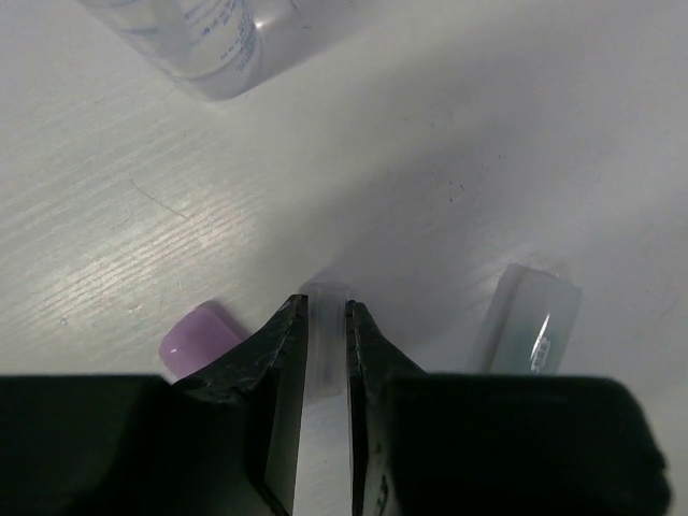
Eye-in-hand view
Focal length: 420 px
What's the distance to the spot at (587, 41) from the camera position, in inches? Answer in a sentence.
The range from the camera to the spot at (587, 41) is 5.7 inches.
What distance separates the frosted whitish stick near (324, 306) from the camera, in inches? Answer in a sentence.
The frosted whitish stick near (324, 306) is at a depth of 6.0 inches.
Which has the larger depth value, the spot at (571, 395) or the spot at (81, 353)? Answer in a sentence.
Ranking the spot at (571, 395) and the spot at (81, 353) by depth, the farther comes out as the spot at (81, 353).
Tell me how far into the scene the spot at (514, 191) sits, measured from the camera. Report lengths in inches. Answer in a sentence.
The spot at (514, 191) appears at a camera distance of 6.0 inches.
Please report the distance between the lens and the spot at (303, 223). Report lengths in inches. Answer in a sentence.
The distance between the lens and the spot at (303, 223) is 5.8 inches.
